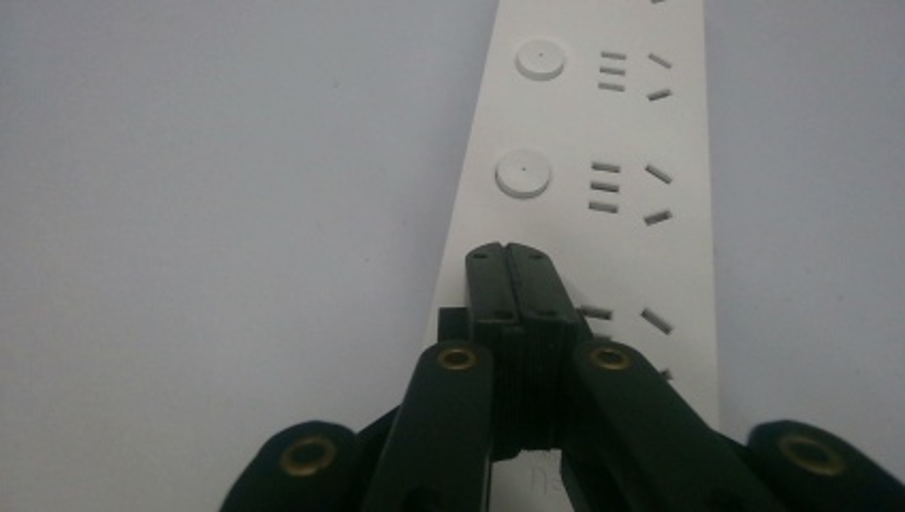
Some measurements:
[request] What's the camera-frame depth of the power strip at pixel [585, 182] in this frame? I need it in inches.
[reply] Approx. 4.9 inches.
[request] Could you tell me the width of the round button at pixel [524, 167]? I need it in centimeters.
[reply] Approx. 1.4 centimeters.
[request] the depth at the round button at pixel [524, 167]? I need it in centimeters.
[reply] Approx. 12.6 centimeters.
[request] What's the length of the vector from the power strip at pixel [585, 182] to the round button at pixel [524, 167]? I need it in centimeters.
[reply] Approx. 1.7 centimeters.
